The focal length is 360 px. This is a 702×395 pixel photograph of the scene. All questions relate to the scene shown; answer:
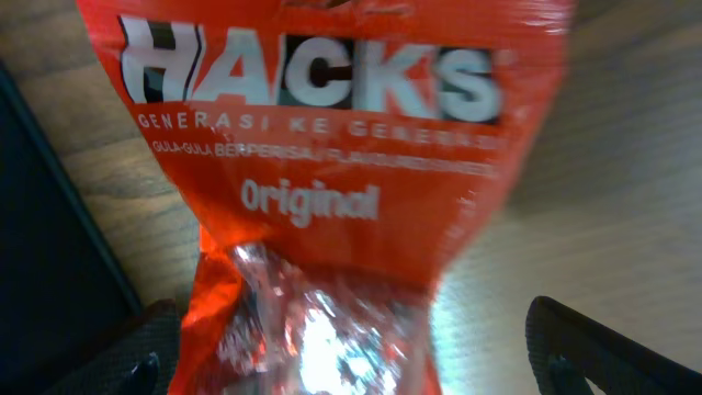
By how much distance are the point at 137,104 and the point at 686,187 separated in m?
0.160

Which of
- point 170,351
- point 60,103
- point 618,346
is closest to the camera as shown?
point 618,346

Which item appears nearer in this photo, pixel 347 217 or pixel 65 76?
pixel 347 217

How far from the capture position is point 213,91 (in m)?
0.079

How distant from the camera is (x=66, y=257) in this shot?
0.390 feet

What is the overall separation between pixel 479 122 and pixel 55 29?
12.4 centimetres

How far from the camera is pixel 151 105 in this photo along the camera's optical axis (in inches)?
3.18

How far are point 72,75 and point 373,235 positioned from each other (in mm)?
106

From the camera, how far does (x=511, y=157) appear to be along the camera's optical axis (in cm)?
8.4

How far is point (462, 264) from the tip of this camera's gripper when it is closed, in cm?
5.2

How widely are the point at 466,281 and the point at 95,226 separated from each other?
0.135m

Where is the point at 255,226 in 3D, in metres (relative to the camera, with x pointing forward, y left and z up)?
(0.086, 0.022, -0.007)

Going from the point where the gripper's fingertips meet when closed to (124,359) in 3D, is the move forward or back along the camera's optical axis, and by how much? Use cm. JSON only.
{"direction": "back", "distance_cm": 2.0}

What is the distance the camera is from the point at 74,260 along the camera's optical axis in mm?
121

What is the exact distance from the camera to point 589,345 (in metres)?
0.069

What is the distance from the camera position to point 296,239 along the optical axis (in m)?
0.086

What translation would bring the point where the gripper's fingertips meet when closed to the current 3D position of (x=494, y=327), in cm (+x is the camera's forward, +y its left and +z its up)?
(3.9, -5.6, -1.5)

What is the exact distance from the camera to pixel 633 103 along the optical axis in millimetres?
105

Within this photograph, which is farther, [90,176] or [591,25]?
[90,176]

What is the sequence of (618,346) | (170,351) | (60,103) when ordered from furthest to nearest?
(60,103) → (170,351) → (618,346)

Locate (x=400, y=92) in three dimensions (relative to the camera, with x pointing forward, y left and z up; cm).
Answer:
(8.0, -1.2, 2.3)

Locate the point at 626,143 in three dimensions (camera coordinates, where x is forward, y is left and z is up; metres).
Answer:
(0.109, -0.086, 0.016)

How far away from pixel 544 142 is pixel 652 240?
53mm

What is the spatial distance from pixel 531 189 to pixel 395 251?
0.058 m

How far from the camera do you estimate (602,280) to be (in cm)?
12.5

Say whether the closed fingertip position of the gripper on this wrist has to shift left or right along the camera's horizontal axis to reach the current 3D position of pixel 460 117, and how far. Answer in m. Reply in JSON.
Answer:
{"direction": "right", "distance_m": 0.026}
